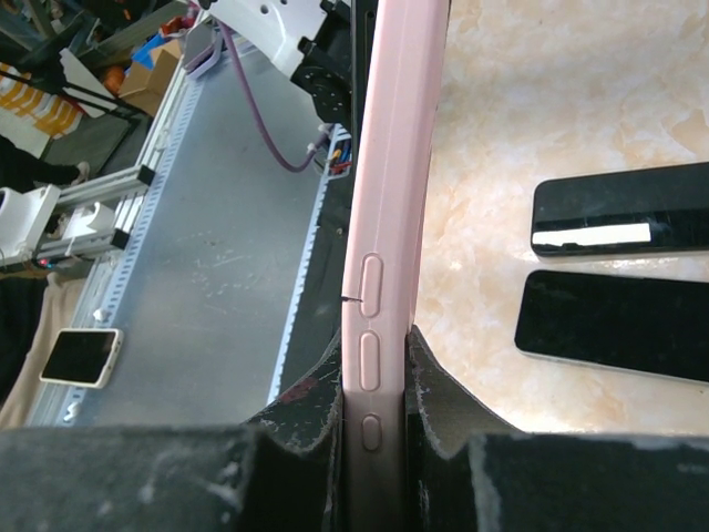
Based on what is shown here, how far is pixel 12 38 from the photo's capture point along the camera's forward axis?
2.619 metres

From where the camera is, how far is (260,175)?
26.33 inches

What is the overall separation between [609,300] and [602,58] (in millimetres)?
250

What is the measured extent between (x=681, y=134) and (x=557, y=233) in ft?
0.416

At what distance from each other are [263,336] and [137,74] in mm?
1996

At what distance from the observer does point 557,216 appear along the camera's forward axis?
390 millimetres

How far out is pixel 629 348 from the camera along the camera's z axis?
12.55 inches

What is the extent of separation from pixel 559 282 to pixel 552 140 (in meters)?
0.148

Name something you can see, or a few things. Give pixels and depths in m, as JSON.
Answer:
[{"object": "pink phone case", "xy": [383, 200], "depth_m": 0.089}]

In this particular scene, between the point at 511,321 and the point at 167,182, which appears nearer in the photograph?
the point at 511,321

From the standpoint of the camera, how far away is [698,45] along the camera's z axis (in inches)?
15.21

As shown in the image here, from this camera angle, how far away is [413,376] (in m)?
0.100

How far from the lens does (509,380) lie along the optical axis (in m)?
0.366

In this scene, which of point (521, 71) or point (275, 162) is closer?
point (521, 71)

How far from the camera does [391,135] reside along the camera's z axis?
0.088m

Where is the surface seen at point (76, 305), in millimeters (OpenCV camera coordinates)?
(-442, 63, 804)

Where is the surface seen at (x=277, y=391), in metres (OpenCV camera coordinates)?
(-0.076, 0.127, 0.490)

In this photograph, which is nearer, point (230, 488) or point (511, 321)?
point (230, 488)
